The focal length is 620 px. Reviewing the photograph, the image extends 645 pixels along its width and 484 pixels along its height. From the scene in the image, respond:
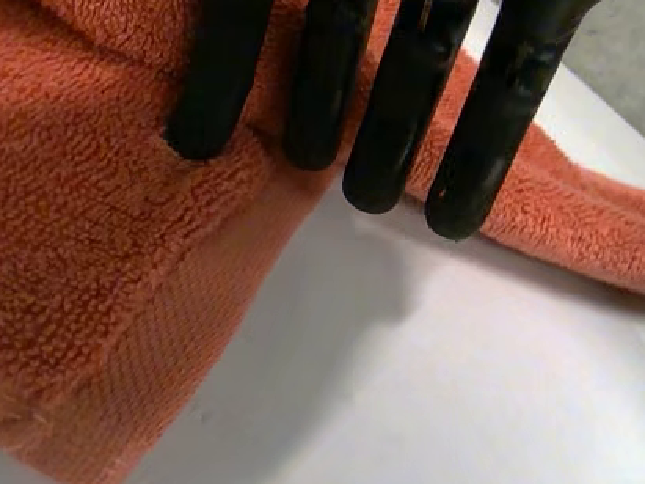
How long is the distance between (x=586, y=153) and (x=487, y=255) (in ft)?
0.68

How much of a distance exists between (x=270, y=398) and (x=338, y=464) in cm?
1.8

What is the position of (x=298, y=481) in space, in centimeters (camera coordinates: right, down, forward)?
(-0.4, 4.3, 11.0)

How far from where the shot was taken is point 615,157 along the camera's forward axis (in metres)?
0.43

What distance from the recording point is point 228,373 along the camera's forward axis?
0.12m

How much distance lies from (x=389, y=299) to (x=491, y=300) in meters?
0.04

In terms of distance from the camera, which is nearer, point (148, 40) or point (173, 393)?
point (173, 393)

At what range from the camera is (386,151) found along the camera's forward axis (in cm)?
13.9

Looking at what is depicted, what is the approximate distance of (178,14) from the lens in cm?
14.3

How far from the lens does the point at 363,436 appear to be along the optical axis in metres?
0.13

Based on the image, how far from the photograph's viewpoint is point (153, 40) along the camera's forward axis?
145mm

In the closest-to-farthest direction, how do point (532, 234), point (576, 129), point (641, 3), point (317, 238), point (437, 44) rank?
point (437, 44)
point (317, 238)
point (532, 234)
point (576, 129)
point (641, 3)

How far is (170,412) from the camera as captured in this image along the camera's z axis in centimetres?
10.1

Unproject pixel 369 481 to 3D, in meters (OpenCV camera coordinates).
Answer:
(0.009, 0.046, 0.119)

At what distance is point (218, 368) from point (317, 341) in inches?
1.11

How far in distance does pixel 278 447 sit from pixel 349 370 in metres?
0.03

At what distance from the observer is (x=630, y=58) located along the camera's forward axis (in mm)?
548

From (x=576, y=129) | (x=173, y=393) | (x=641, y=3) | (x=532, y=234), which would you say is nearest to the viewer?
(x=173, y=393)

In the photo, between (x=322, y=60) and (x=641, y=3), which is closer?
(x=322, y=60)

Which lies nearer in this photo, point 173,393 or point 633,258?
point 173,393

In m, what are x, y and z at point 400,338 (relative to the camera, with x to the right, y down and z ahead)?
(0.019, 0.024, 0.155)

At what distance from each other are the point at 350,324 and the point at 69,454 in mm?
75

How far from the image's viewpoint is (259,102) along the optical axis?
0.508 feet
